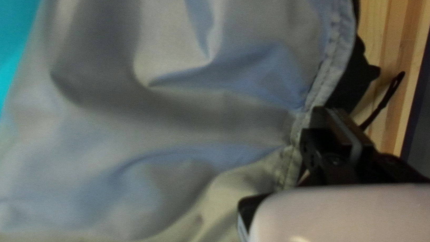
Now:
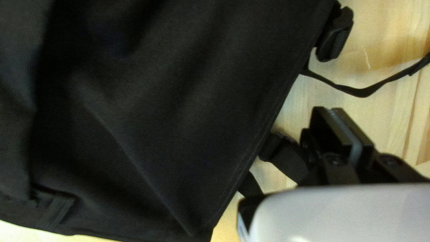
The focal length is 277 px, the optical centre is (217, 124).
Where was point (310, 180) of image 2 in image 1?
on the gripper
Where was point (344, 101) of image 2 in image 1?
hidden
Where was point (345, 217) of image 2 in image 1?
on the gripper
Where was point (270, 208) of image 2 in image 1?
on the gripper
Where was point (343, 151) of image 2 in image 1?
on the gripper
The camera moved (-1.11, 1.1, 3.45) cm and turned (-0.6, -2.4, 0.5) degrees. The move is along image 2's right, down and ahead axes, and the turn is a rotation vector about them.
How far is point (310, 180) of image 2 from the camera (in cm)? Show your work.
In image 1: it moves with the camera, so can't triangulate
Depth ≈ 11.6 cm
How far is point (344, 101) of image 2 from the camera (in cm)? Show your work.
In image 1: hidden, so can't triangulate
Depth ≈ 29.4 cm
